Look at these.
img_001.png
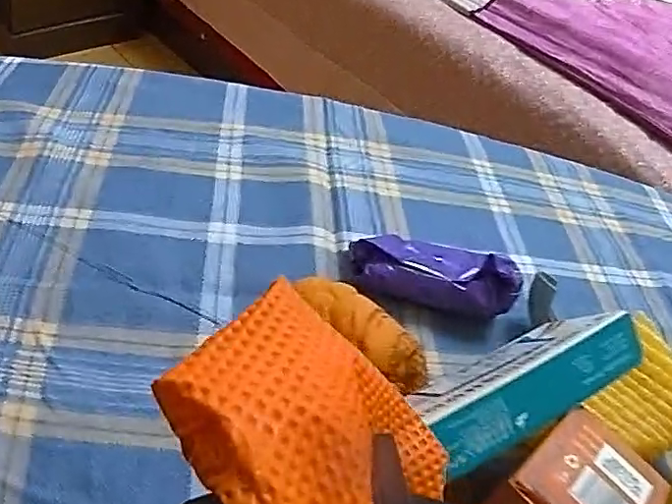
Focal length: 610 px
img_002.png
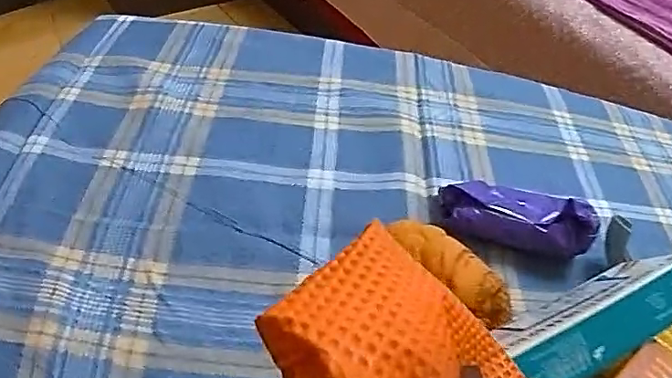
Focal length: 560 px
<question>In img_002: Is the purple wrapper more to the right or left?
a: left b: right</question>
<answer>b: right</answer>
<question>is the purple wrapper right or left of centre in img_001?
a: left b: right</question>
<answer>b: right</answer>
